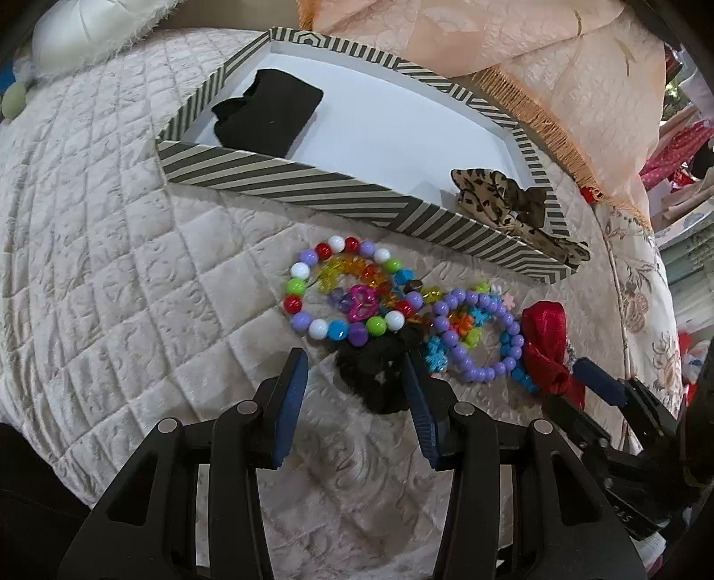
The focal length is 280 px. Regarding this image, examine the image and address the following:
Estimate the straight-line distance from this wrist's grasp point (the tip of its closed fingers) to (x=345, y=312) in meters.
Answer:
0.03

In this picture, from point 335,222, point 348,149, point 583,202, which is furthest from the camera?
point 583,202

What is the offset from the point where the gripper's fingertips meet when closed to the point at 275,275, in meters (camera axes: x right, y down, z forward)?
(-0.040, -0.044, 0.006)

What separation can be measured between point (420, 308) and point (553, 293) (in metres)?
0.18

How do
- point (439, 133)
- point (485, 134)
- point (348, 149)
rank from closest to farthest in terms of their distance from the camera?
point (348, 149)
point (439, 133)
point (485, 134)

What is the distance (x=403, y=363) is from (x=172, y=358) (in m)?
0.10

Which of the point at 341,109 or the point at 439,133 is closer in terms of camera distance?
the point at 341,109

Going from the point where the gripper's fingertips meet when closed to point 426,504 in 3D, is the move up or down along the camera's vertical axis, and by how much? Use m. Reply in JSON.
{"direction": "down", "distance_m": 0.083}

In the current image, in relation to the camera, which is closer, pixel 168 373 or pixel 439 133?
pixel 168 373

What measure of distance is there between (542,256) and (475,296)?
7.5cm

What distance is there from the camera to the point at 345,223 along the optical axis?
0.16m

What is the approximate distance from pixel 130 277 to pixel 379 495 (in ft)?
0.56

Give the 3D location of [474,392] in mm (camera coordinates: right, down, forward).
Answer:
(73, 60, 147)

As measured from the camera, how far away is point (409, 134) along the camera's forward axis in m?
0.21

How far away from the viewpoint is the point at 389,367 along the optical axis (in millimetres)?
121

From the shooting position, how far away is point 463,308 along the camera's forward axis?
0.520 ft

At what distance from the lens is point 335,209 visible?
0.504ft

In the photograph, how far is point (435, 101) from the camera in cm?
26.3

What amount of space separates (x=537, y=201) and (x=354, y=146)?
0.17m

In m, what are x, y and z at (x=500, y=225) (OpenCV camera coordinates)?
(0.116, -0.053, 0.191)

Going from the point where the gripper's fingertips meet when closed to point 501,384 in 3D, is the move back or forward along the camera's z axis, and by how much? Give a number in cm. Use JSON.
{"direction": "forward", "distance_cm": 2.5}

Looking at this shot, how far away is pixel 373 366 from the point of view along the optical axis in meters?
0.12

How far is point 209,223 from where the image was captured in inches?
5.31

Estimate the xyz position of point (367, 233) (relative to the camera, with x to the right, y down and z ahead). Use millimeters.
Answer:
(9, -36, 165)

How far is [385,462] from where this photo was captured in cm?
11.8

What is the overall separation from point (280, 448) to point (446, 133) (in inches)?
11.60

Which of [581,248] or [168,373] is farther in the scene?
[581,248]
